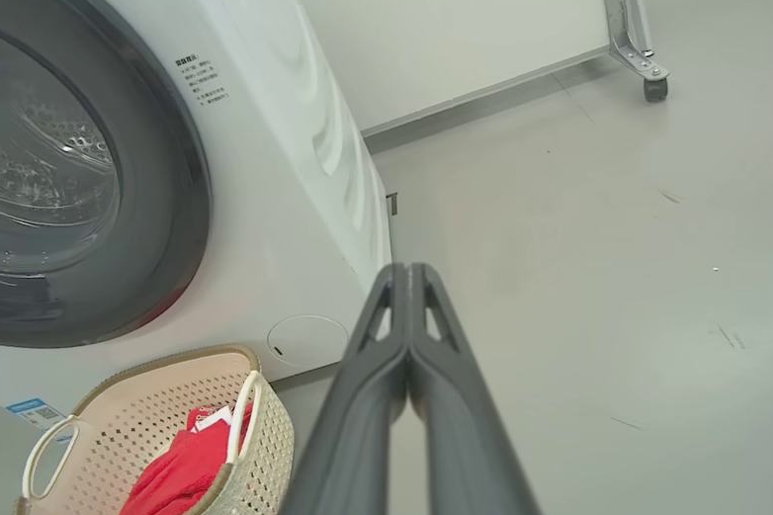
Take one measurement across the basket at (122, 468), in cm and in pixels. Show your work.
Physical span ≈ 31.5 cm
Opposite edges: (22, 485), (292, 442)
Span in the image = √((292 - 22)² + (485 - 442)²) = 273 px
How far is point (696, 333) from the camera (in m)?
0.554
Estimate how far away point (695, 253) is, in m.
0.635
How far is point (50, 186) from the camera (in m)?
0.532
